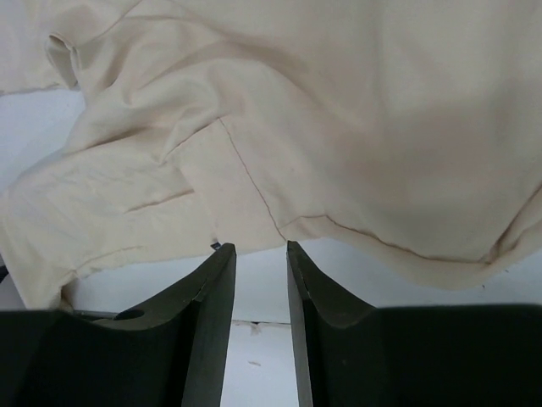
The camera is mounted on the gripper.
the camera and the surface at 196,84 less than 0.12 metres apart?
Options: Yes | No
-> No
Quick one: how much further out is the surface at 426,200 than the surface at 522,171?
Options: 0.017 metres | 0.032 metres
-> 0.032 metres
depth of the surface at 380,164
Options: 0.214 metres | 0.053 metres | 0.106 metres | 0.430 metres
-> 0.214 metres
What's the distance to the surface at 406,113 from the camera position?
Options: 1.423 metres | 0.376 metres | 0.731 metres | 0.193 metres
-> 0.193 metres
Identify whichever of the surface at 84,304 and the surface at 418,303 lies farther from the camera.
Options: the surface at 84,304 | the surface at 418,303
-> the surface at 84,304
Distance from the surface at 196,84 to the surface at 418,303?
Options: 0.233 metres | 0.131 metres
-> 0.233 metres
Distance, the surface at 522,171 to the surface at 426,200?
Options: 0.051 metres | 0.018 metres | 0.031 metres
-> 0.051 metres
